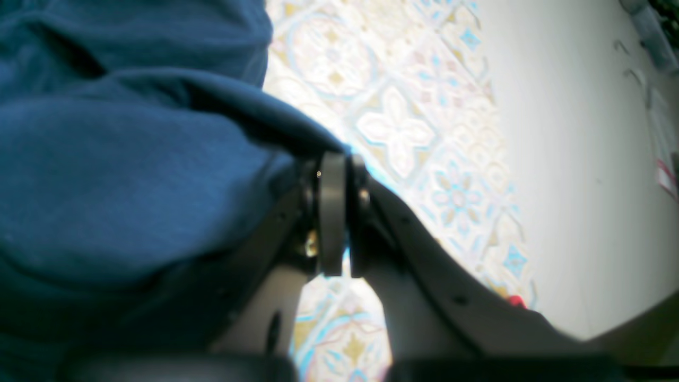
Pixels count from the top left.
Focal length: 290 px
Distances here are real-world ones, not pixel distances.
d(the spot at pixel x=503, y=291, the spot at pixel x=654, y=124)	56 cm
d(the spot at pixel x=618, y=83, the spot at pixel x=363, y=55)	54 cm
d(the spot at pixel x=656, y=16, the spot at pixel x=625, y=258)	67 cm
